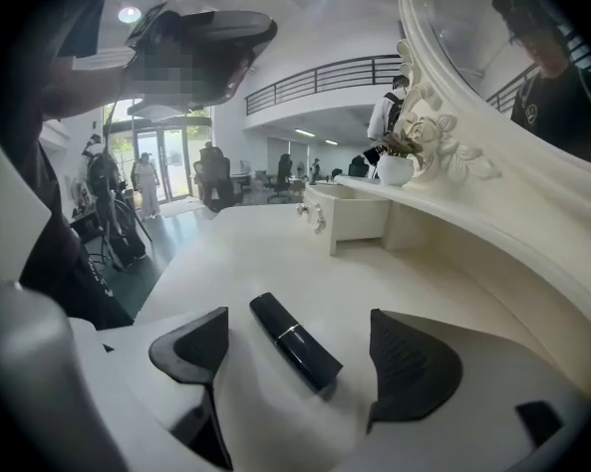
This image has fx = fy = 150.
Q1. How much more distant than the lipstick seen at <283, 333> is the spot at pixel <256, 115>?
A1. 145.3 inches

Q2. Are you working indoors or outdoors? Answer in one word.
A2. Indoors

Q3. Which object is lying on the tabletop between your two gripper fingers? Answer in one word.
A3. Lipstick

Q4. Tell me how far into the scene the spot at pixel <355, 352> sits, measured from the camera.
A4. 3.4 inches

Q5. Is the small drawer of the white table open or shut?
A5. The small drawer is pulled open.

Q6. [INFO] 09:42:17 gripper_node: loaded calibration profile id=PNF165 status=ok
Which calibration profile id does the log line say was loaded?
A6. The loaded calibration profile id is PNF165.

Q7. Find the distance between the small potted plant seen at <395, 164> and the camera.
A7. 7.3 inches

